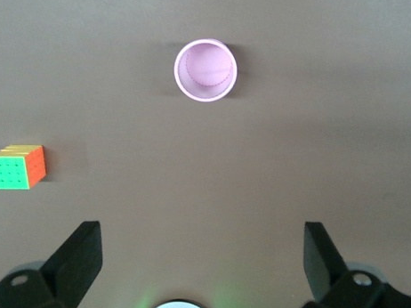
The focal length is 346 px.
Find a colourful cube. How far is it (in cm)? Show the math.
Location: (18, 166)
Endpoints: (18, 145), (18, 189)
Apparent size = 189 - 145 = 44 px
True size ≈ 7.8 cm
Distance from the camera = focal length · true size / apparent size = 346 · 7.8 / 44 = 61.3 cm
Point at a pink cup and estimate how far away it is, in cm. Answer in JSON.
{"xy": [205, 70], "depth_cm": 58.7}
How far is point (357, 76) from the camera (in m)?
0.594
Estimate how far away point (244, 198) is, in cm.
65.1
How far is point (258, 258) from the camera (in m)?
0.684
